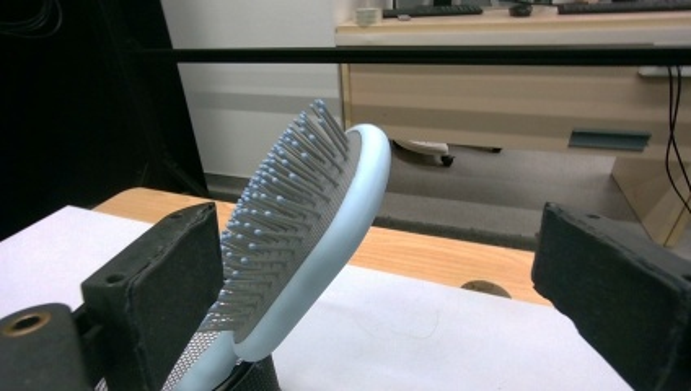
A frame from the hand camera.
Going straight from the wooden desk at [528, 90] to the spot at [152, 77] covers 1317mm.
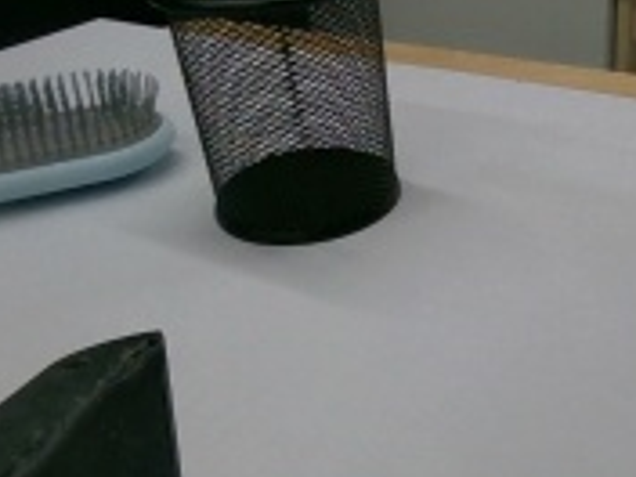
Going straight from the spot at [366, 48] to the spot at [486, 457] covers 169mm.
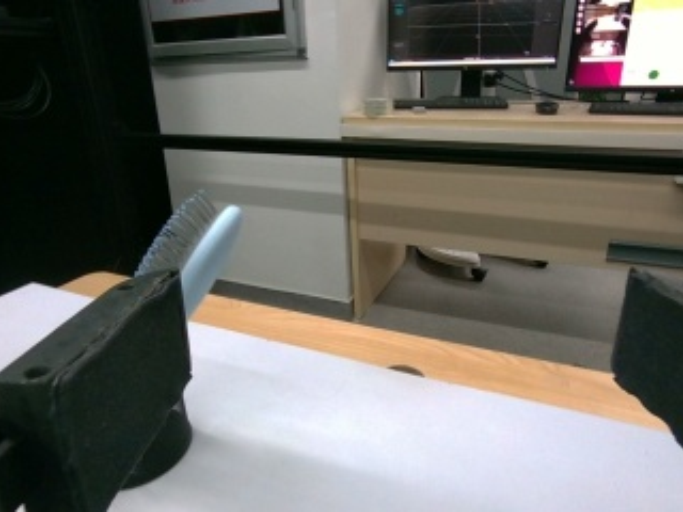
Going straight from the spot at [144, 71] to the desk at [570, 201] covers 1408mm.
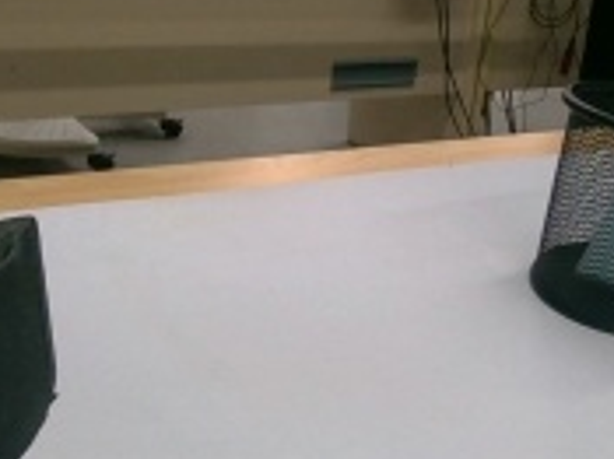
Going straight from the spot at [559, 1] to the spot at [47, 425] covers 1722mm.
